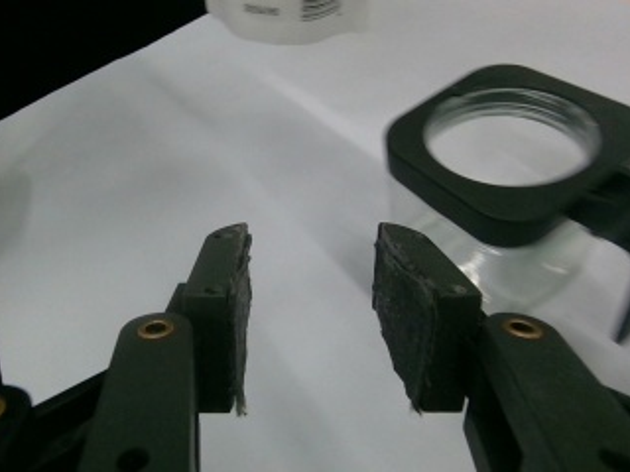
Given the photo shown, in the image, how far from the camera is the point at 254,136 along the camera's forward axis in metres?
0.32

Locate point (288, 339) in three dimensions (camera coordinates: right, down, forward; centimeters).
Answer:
(-1.4, 5.2, 21.4)

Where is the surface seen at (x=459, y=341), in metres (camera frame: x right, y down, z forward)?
(0.025, 0.019, 0.077)

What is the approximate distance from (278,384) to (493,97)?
0.513 ft

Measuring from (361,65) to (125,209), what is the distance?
0.717 feet

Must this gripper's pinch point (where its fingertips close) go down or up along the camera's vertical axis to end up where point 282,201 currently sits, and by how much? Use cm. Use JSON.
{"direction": "up", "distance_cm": 3.1}

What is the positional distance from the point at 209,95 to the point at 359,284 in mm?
233

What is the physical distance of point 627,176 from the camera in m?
0.14

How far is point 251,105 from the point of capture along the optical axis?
0.34 m

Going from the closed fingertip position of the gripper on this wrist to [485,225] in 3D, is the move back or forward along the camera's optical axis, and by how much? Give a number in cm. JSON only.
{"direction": "forward", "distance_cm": 3.3}

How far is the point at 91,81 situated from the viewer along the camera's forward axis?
425mm

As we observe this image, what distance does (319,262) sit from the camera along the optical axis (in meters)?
0.24

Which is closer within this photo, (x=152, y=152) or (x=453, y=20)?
(x=152, y=152)

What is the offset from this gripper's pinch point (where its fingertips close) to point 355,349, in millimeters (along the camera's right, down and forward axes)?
(20, 45, 93)

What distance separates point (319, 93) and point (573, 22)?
0.20 metres

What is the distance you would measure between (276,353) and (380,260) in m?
0.12

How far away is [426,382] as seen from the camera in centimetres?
8.0

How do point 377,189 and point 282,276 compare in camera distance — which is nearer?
point 282,276

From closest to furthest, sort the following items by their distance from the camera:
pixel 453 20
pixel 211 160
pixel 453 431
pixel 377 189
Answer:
1. pixel 453 431
2. pixel 377 189
3. pixel 211 160
4. pixel 453 20

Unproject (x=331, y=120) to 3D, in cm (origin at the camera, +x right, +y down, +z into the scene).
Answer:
(1.2, -8.5, 31.6)

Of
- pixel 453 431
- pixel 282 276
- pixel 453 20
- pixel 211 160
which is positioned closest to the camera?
pixel 453 431

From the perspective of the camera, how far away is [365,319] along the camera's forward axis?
0.21 m

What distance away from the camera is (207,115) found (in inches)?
13.71

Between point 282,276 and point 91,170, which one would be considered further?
point 91,170

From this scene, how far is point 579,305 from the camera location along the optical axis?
202 millimetres

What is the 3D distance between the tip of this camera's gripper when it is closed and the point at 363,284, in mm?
118

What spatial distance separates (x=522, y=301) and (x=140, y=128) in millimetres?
311
